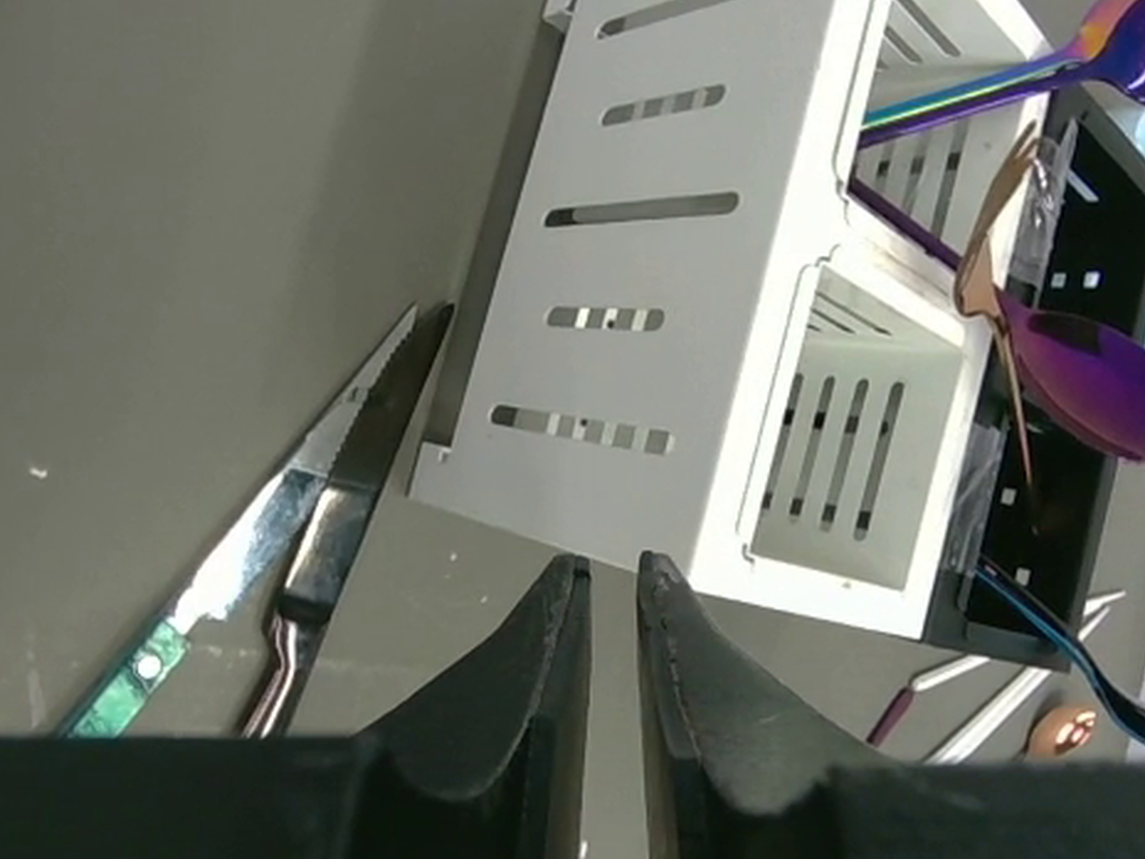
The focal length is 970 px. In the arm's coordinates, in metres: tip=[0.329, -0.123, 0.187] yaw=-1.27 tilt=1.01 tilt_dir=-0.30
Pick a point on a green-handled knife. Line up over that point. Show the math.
Green-handled knife: at (255, 544)
Spot straight below the gripper: (224, 479)
Offset right in the image ~ 0.008 m
Offset up in the image ~ -0.019 m
Image right, in the arm's axes = (cos(yaw), sin(yaw)) = (cos(-1.27), sin(-1.27)) = (0.296, -0.955)
Image up, in the arm's axes = (-sin(yaw), cos(yaw)) = (0.955, 0.296)
Move = offset right * image right + offset up * image up = 0.008 * (0.296, -0.955) + (-0.019) * (0.955, 0.296) = (-0.016, -0.013) m
New position = tip + move = (0.329, -0.123) + (-0.016, -0.013) = (0.313, -0.136) m
Distance to move = sqrt((-0.016)**2 + (-0.013)**2) = 0.021 m
Lined up to begin with (within 0.02 m)? 0.021 >= 0.02, so no
